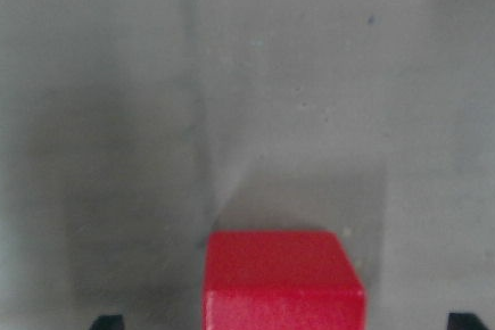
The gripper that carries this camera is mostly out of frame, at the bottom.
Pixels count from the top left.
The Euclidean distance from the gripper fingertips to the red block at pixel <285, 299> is 1 centimetre.
